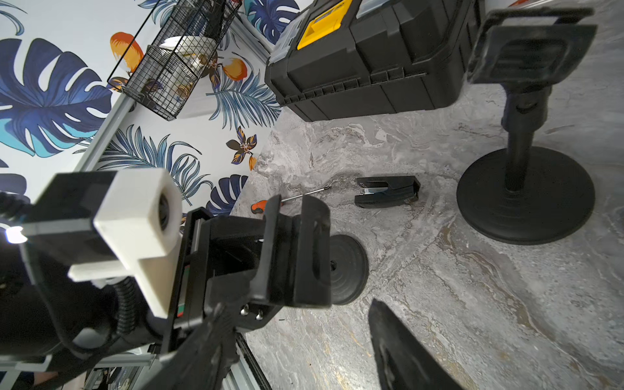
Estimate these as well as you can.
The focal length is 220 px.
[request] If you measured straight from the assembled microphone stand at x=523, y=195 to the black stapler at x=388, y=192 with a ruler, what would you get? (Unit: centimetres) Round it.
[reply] That's roughly 15 centimetres.
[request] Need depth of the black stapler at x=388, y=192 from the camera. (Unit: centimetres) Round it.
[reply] It's 35 centimetres away.
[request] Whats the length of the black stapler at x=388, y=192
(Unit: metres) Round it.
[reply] Probably 0.09 metres.
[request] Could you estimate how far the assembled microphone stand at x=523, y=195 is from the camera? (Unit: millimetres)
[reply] About 245 millimetres from the camera.
